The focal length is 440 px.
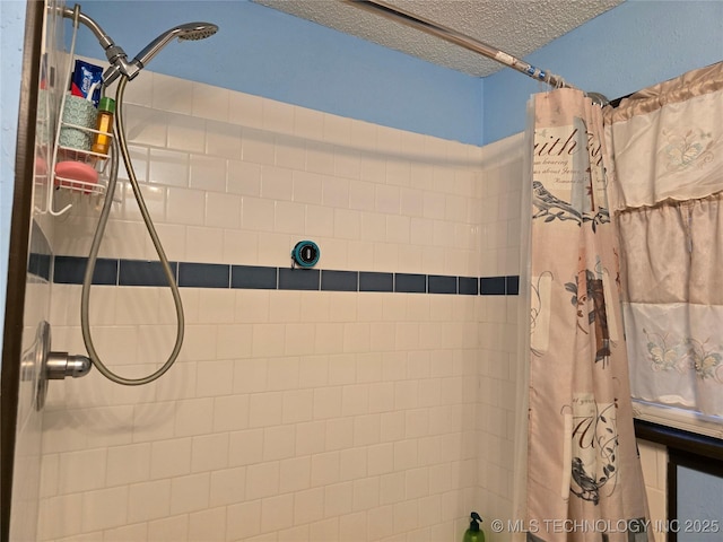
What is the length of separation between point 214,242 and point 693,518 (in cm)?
161

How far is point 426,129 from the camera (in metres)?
1.84

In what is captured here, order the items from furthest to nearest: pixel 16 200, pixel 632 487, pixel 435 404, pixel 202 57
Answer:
pixel 435 404 → pixel 202 57 → pixel 632 487 → pixel 16 200

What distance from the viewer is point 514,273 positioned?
175 cm

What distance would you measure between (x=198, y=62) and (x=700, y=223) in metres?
1.55

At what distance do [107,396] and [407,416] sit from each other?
103 cm

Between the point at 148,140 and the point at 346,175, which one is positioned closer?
the point at 148,140

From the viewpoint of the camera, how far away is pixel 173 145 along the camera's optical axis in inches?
52.7

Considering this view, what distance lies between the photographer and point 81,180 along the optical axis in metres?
0.97

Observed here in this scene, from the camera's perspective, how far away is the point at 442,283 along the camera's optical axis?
1.82m

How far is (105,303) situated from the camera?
4.08 feet

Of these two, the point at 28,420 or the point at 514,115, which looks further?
the point at 514,115

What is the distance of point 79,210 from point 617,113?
5.31 feet

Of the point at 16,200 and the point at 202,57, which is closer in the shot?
the point at 16,200

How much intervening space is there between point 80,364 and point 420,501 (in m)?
1.35

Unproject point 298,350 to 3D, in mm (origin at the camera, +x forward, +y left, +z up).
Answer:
(1503, 216, -274)

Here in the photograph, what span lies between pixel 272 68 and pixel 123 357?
3.49 ft

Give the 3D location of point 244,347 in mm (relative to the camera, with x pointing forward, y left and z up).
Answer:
(1414, 379, -247)

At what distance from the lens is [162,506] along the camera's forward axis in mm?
1286

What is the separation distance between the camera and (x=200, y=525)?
4.37 feet

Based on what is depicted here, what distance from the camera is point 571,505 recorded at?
114 centimetres

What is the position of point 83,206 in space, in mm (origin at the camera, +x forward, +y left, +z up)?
(1217, 777, 181)

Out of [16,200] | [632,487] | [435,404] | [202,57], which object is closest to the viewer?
[16,200]
